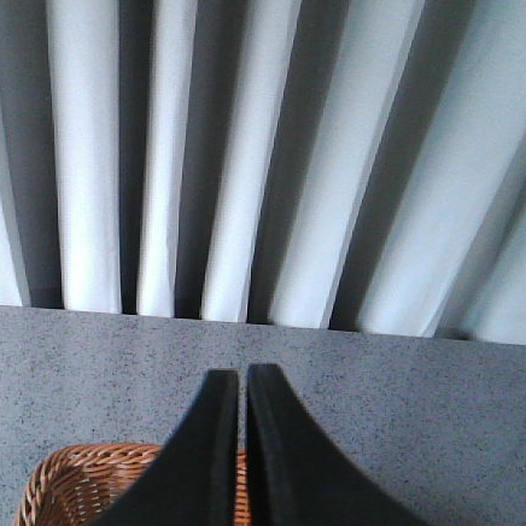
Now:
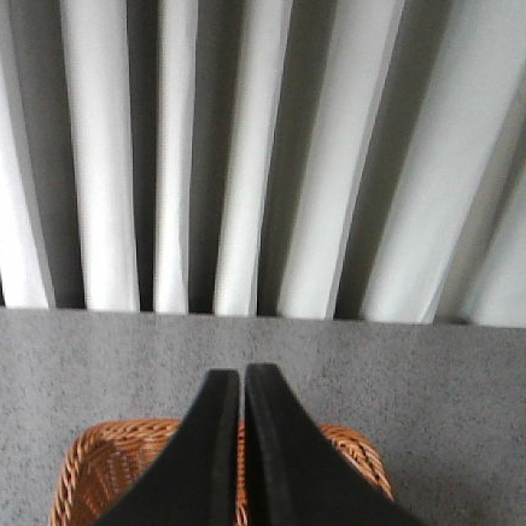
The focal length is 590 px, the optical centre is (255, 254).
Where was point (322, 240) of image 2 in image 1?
[321, 248]
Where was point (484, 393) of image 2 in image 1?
[486, 418]
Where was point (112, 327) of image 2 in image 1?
[90, 329]
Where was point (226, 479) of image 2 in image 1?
on the gripper
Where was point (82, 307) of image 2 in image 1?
[59, 306]
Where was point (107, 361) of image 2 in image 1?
[84, 369]
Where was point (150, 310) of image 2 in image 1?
[132, 313]
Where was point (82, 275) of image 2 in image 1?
[61, 273]
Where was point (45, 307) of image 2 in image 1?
[18, 305]
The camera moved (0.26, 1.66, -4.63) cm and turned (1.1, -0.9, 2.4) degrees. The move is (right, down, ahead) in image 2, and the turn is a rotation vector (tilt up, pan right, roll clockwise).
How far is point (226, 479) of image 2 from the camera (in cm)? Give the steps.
In image 1: it moves with the camera, so can't triangulate
Estimated depth ≈ 7.7 cm
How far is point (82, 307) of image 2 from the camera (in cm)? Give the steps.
In image 1: (59, 306)
Lens distortion: small
Corrected for the turn = (59, 306) rotated by (-1.1, 0.9, -2.4) degrees = (71, 325)
Disparity in y = 325 − 307 = 18 px
Pixels from centre = 325 − 254 = 71 px
Depth = (focal length × move down − pixels from centre × move ahead) / disparity = (590 × 1.66 − 71 × (-4.63)) / 18 = (979.4 − (-328.73)) / 18 = 1308.13 / 18 = 72.7 cm
